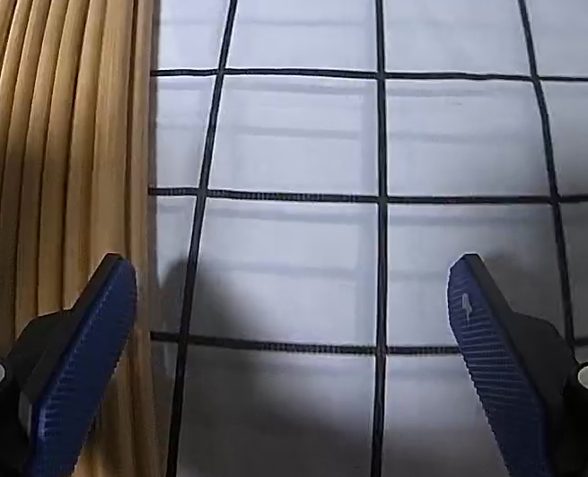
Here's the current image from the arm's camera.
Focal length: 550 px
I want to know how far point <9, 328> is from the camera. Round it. roughly 13 centimeters
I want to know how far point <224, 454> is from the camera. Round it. roughly 12 centimeters
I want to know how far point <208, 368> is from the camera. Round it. roughly 13 centimeters
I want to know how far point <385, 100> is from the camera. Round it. roughly 15 centimeters
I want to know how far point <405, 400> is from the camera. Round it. roughly 12 centimeters
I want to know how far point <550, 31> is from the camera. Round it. roughly 15 centimeters
